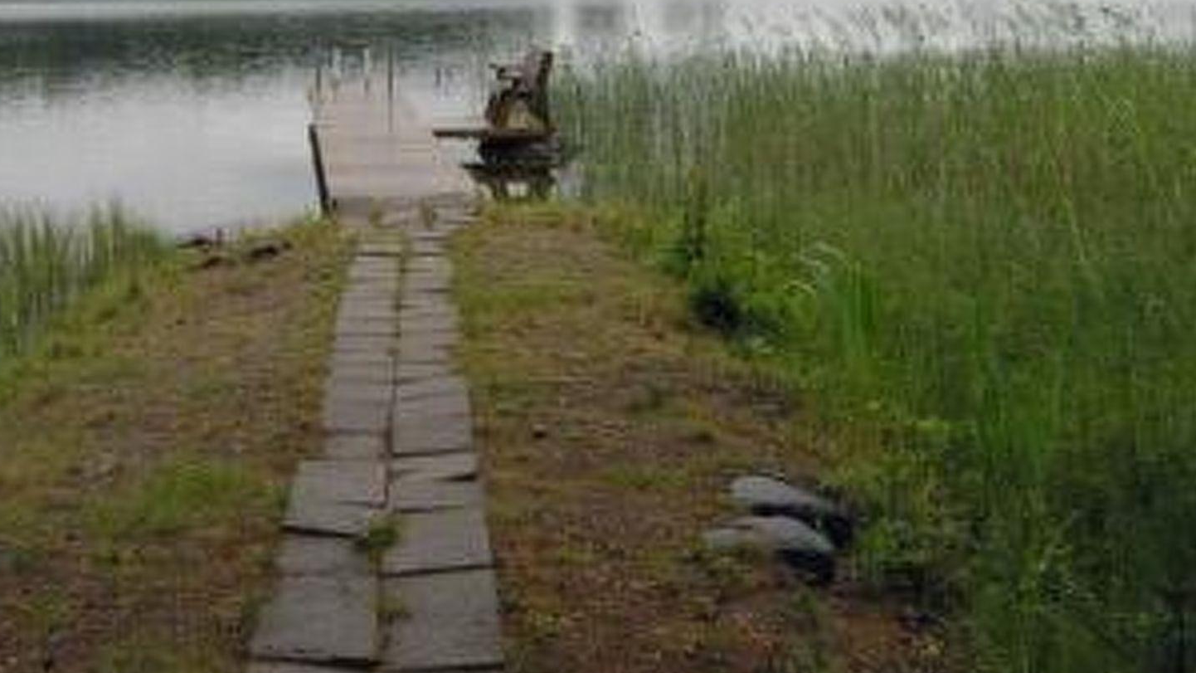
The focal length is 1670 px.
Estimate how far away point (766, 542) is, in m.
4.258
